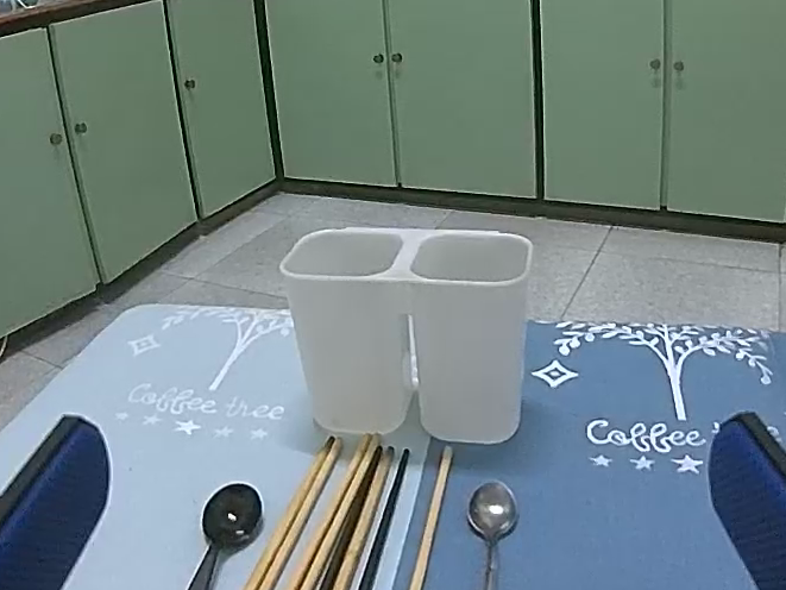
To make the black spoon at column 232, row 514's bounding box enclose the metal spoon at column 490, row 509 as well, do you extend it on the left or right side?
right

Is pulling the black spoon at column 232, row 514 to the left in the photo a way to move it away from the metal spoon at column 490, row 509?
yes

